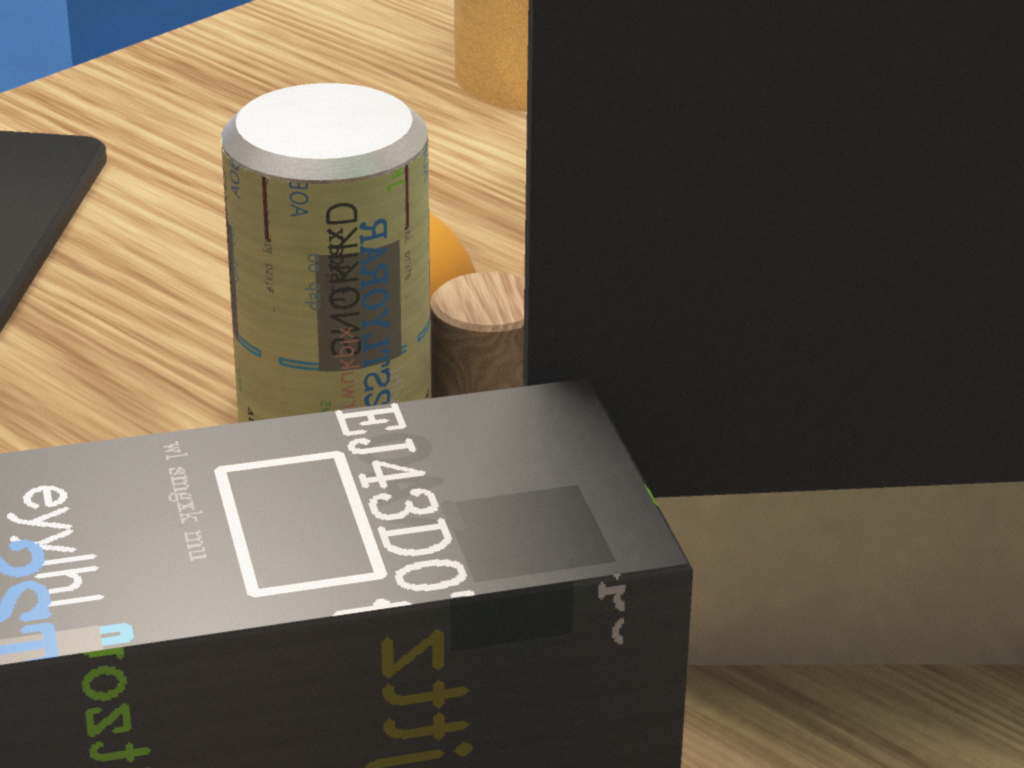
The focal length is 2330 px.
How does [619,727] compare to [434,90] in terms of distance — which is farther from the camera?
[434,90]

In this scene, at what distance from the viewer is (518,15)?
2.942 ft

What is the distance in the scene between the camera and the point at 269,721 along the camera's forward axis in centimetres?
38.0

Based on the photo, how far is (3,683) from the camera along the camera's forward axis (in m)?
0.363

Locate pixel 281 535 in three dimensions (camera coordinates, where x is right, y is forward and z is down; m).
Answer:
(-0.039, 0.392, 0.025)

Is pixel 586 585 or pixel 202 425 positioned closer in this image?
pixel 586 585

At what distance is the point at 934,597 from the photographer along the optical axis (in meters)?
0.611

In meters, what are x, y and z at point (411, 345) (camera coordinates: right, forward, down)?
(-0.026, 0.614, -0.010)

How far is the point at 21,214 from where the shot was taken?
0.821 meters

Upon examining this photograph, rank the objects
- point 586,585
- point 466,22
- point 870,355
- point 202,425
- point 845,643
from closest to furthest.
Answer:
1. point 586,585
2. point 870,355
3. point 845,643
4. point 202,425
5. point 466,22

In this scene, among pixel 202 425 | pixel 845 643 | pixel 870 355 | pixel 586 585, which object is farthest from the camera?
pixel 202 425

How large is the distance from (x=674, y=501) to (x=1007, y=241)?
17.5 cm

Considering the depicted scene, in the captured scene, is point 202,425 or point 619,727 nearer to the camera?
point 619,727

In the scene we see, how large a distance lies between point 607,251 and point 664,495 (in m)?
0.057

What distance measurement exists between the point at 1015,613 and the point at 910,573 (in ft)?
0.105

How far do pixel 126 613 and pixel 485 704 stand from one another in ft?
0.203

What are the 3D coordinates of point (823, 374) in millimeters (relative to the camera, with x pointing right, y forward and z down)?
(60, 448, -2)

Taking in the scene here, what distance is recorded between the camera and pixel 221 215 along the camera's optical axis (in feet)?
2.754

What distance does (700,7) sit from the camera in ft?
1.332

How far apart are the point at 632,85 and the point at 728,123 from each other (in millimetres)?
19

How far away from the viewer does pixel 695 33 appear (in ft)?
1.340

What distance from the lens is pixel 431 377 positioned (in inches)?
25.53

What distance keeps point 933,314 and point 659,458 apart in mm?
60
